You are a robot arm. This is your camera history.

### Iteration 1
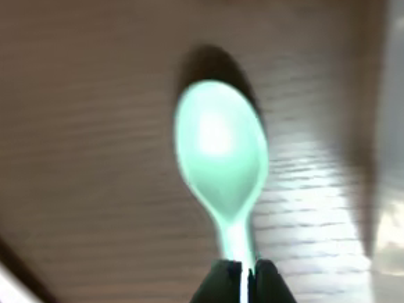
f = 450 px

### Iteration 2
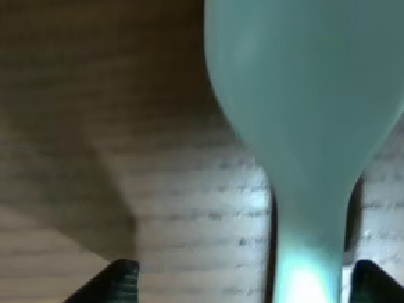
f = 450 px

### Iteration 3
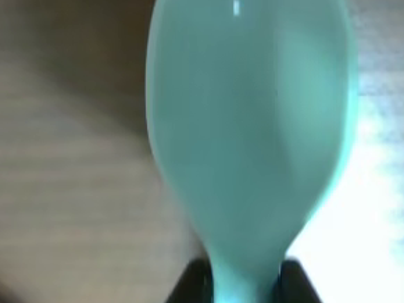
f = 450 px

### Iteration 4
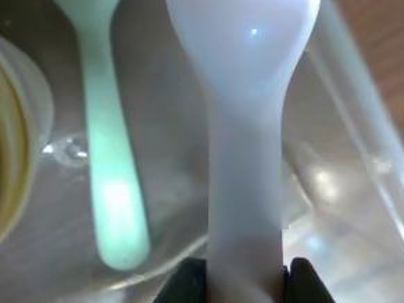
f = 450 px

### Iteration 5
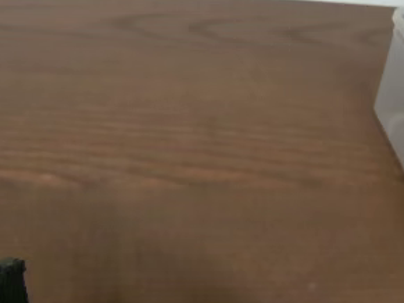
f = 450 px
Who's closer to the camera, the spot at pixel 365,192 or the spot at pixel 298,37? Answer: The spot at pixel 365,192
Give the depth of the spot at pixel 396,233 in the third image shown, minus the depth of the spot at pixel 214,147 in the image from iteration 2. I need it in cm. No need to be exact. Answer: 3cm
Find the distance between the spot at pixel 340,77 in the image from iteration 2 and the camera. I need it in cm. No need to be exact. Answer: 7cm
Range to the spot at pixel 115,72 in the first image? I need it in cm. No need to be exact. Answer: 17cm
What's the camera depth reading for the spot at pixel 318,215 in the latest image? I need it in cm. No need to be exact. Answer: 32cm
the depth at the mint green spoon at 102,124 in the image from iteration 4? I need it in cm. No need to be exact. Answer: 20cm
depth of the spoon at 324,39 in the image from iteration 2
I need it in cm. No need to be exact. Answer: 7cm
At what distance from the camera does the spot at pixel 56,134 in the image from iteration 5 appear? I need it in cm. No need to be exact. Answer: 36cm
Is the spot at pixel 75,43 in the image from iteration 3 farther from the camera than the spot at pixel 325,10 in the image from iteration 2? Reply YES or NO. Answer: YES
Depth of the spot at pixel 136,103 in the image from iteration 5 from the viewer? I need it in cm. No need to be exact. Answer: 40cm
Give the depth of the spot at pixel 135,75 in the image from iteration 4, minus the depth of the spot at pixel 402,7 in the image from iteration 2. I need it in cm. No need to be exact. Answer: 13cm
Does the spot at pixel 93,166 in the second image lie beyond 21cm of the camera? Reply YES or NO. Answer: NO
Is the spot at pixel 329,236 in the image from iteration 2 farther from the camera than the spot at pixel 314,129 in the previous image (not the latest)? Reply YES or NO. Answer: NO
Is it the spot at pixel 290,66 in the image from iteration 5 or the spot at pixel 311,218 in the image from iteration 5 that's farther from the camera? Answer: The spot at pixel 290,66 in the image from iteration 5
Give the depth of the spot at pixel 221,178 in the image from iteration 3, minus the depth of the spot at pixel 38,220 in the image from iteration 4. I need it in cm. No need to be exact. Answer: -12cm
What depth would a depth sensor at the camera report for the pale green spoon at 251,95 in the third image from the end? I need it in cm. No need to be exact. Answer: 7cm
